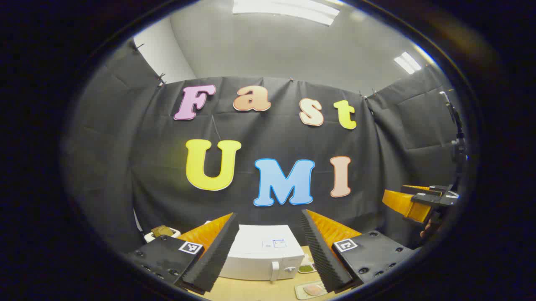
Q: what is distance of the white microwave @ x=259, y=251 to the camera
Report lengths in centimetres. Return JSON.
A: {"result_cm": 36.5}
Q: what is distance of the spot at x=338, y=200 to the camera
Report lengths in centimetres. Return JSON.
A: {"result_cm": 76.1}
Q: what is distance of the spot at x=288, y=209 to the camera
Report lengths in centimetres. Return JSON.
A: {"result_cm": 72.0}
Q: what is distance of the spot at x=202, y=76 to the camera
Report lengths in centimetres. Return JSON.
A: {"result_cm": 202.8}
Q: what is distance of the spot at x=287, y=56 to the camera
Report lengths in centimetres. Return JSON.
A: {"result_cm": 162.2}
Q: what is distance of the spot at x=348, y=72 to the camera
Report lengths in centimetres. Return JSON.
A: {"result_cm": 158.3}
